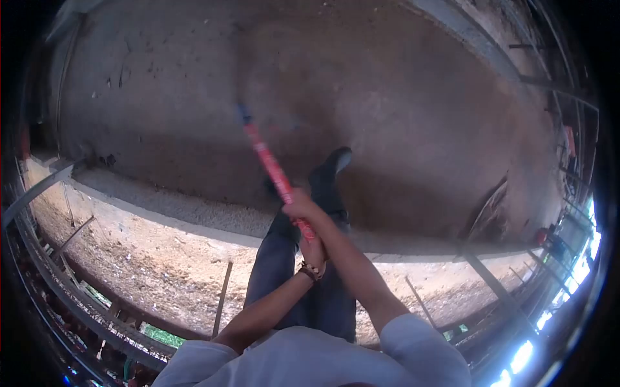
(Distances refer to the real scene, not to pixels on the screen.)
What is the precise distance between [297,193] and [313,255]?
0.543 feet

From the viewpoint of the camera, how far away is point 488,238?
49.83 inches

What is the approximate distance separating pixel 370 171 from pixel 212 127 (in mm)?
896

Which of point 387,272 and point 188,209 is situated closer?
point 188,209

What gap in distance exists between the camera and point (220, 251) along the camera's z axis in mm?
1195

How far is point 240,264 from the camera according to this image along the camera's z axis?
4.075ft

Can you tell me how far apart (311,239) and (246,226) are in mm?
580

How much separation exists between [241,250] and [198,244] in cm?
30.7

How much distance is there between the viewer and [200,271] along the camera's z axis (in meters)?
1.242

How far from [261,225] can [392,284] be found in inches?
49.63

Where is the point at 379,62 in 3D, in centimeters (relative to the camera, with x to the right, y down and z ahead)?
(38.4, -64.2, 82.3)

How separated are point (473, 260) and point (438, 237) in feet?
1.527

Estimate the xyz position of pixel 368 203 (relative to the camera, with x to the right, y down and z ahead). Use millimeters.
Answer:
(378, 96, 1128)

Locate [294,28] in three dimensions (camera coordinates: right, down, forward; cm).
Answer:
(-5.0, -80.0, 76.1)

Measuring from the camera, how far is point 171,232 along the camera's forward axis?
113.0 cm

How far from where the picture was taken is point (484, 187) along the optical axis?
1.141 metres

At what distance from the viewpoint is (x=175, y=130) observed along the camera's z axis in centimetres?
90.6

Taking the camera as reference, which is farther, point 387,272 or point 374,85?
point 387,272

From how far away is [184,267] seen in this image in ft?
3.994

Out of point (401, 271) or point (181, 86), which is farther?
point (401, 271)

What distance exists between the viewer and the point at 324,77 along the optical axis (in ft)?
2.939
